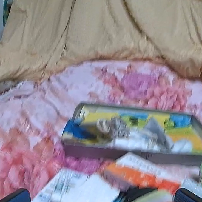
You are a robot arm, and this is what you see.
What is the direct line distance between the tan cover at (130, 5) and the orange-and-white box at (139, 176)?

~837 mm

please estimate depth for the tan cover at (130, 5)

~967 mm

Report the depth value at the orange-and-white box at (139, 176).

~361 mm

